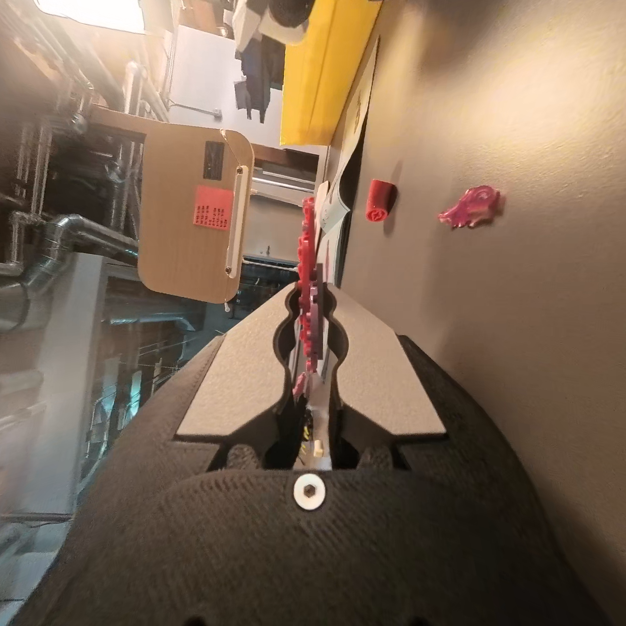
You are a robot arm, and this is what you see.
- depth of the point at (335, 319)
Give it in m. A rough figure will do. Use a full sentence.
- Measured from the camera, the point at (335, 319) is 0.1m away.
- I'm wondering how far the point at (454, 230) is from the point at (208, 40). Give it in m. A rough figure will do. Use a full sentence.
- The vector from the point at (208, 40) to the point at (454, 230) has a length of 6.7m.
- Looking at this photo, what's the depth of the point at (454, 230) (m)? A rough figure will do. Use a full sentence.
- Along the camera's viewing axis, the point at (454, 230) is 0.1m out.
- what is distance between the point at (267, 78) and the point at (440, 341)
Give it in m. A rough figure will do. Use a full sentence.
- From the point at (267, 78) to the point at (440, 341) it is 2.7m.
- Give me the range from the camera to the point at (267, 78). Give it in m. A rough figure will do. Use a full sentence.
- From where the picture was taken, the point at (267, 78) is about 2.0m away.
